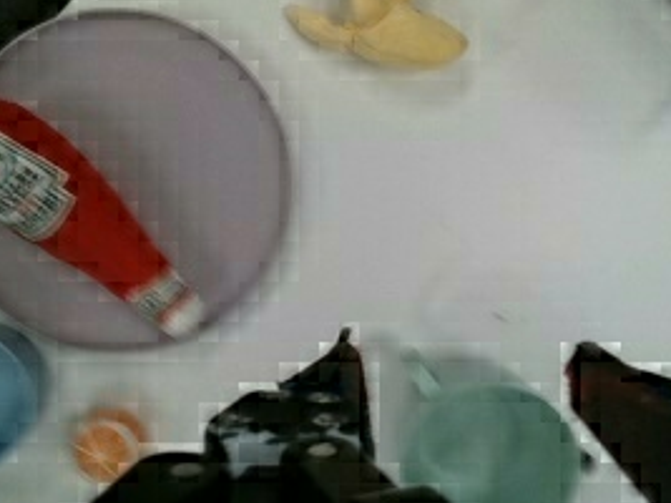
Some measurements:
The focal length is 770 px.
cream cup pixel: Not in frame.
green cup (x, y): x=491, y=456
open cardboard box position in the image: No open cardboard box visible.
